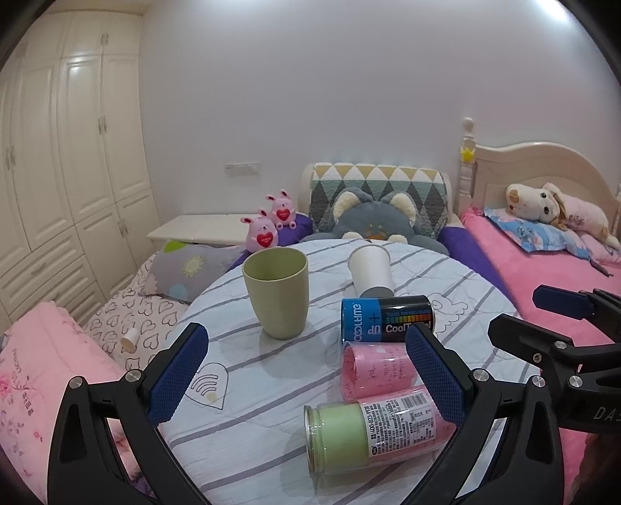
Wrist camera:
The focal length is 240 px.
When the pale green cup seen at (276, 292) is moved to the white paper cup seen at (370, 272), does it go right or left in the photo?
right
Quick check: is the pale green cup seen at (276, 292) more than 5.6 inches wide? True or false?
false
